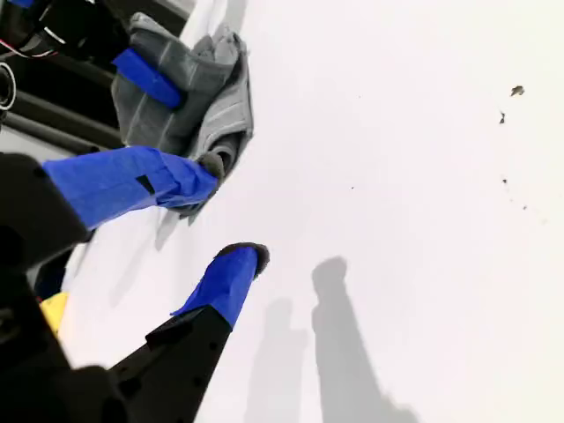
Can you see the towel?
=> Yes.
